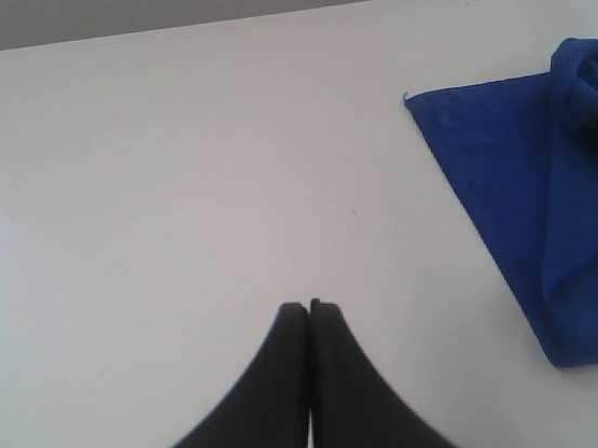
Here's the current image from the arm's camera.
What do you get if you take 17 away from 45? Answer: 28
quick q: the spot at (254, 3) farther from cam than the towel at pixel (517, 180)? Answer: Yes.
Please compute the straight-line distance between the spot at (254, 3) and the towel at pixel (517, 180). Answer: 0.506 meters.
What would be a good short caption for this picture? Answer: Blue cloth on a white table
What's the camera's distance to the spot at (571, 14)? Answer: 0.629 meters.
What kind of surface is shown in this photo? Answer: It's a plain, smooth white tabletop.
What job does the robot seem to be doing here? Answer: Possibly folding or handling a cloth
